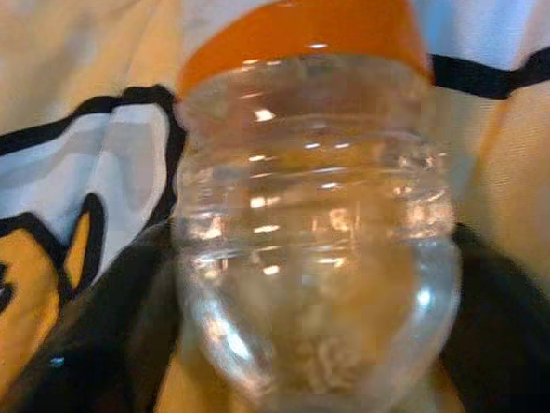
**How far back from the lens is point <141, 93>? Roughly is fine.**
0.13 meters

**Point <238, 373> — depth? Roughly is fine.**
0.07 meters

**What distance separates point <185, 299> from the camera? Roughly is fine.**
0.07 meters

